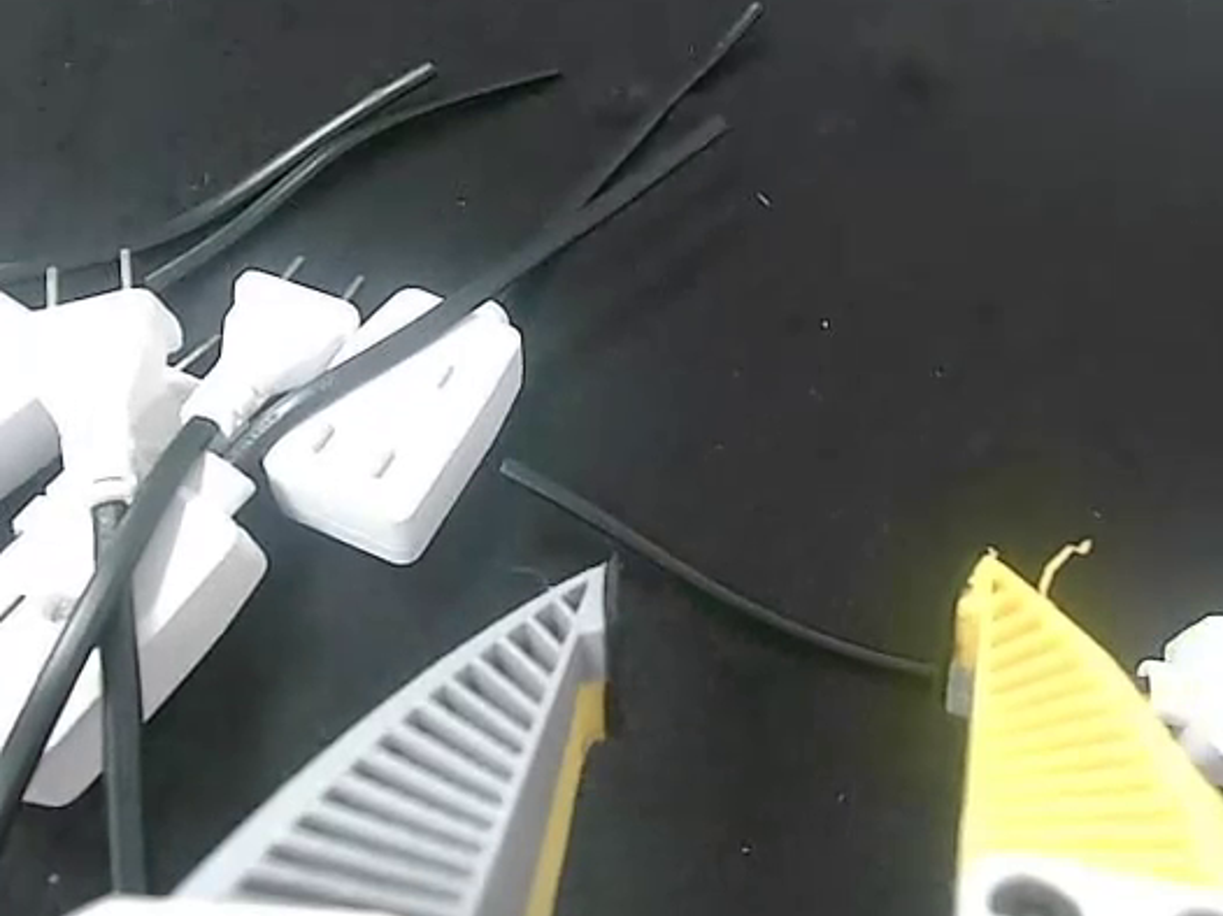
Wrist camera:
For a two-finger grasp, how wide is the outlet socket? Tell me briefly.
The outlet socket is roughly 28 millimetres across.
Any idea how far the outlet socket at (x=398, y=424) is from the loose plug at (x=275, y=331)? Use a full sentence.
The segment joining the outlet socket and the loose plug has a length of 31 millimetres.
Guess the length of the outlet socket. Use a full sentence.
A ruler laid along the outlet socket would read about 49 millimetres.
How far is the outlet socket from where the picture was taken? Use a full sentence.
The outlet socket has a depth from the camera of 194 millimetres.
